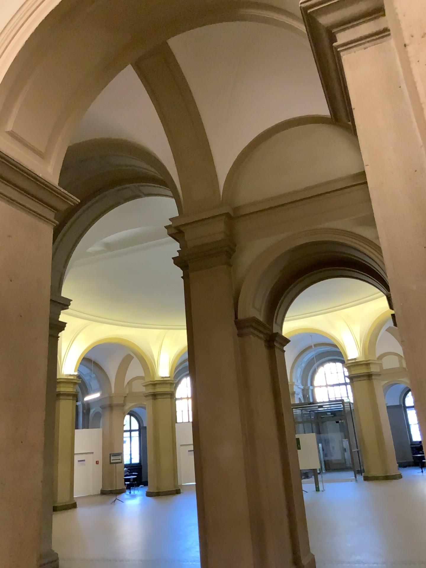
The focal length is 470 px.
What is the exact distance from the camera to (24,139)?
2.62m

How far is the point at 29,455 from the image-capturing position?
88.2 inches

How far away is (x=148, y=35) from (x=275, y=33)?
78 cm

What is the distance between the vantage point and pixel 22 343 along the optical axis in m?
2.35

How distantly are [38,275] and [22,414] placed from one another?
2.39ft

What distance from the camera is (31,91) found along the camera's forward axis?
261 cm

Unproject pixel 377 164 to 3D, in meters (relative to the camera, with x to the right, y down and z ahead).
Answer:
(0.53, -0.36, 1.52)

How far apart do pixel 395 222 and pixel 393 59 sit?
0.56 meters

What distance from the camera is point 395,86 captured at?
1.56 meters

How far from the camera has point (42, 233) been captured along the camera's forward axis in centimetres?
263

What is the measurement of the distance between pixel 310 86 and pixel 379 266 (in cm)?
134

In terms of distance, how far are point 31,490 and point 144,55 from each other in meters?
2.48

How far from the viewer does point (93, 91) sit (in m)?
2.93

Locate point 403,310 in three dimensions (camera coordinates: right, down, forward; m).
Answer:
(0.55, 0.09, 1.35)

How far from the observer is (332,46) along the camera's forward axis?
175cm

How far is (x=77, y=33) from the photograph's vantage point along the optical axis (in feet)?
8.61

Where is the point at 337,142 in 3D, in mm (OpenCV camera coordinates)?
(537, -583, 2027)
